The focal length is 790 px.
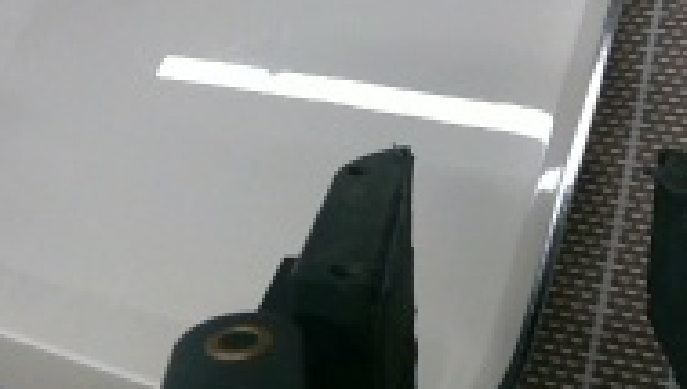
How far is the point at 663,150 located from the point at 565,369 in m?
0.05

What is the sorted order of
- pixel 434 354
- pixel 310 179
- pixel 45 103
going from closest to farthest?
pixel 434 354, pixel 310 179, pixel 45 103

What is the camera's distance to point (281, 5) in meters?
0.17

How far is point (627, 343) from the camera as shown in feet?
0.40

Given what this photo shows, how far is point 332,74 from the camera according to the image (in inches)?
6.29

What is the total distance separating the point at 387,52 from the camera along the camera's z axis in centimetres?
15.8

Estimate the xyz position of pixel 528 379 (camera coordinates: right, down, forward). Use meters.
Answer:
(0.030, 0.030, 0.126)

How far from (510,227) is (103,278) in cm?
7.8

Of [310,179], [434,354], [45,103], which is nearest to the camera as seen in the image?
[434,354]

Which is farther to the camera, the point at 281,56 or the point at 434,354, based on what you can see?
the point at 281,56

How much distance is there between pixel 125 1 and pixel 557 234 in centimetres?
11.6

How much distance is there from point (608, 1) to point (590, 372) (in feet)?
0.20

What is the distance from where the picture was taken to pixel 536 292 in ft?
0.34

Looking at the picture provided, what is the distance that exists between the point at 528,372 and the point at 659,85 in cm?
5.7

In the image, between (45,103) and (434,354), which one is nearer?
(434,354)

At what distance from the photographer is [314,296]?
6.5 cm

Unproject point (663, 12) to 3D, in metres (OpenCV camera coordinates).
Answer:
(0.061, -0.034, 0.142)

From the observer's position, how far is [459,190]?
14.2 cm

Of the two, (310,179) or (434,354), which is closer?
(434,354)

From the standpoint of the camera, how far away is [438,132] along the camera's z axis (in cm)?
14.7

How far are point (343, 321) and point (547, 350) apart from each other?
0.234ft

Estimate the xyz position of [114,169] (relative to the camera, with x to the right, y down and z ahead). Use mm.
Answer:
(-45, -5, 168)

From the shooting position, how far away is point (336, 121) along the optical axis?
0.15 metres
